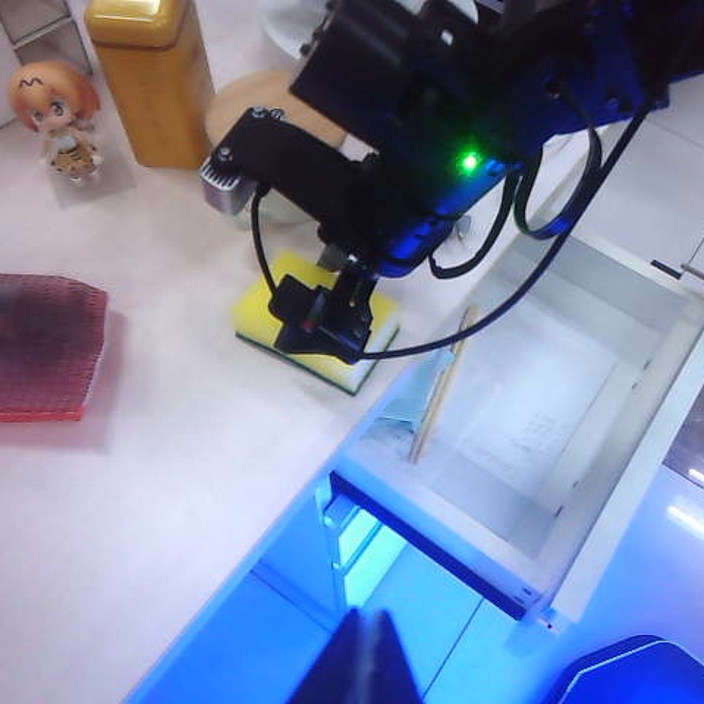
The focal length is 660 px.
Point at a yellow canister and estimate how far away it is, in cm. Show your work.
Position in the image: (150, 66)
Edge pixels: (110, 91), (209, 69)
Span in the image = √((209 - 110)² + (91 - 69)²) = 101 px
True span ≈ 8.2 cm
Distance from the camera = focal length · true span / span in the image = 660 · 8.2 / 101 = 53.6 cm
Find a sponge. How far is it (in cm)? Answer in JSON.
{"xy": [255, 317], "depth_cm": 47.1}
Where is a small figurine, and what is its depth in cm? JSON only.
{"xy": [55, 110], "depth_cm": 49.3}
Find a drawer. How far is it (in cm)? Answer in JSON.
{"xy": [539, 426], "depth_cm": 66.7}
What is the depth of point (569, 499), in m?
0.59
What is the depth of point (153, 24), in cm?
46.5
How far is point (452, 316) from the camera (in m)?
0.53
